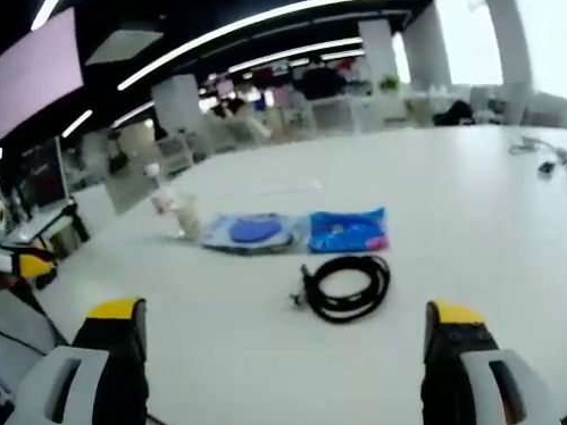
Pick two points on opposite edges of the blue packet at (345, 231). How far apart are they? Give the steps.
True span ≈ 12.6 cm
Endpoints: (309, 233), (385, 229)
Apparent span = √((385 − 309)² + (233 − 229)²) = 76 px
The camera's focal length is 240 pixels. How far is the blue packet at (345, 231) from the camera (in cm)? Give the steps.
Depth = focal length × true span ÷ apparent span = 240 × 12.6 ÷ 76 = 39.8 cm
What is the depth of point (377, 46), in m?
4.365
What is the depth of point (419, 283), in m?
0.258
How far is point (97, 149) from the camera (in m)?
4.161
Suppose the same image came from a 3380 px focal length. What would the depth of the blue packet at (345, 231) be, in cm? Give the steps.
Depth = focal length × true span ÷ apparent span = 3380 × 12.6 ÷ 76 = 560.4 cm
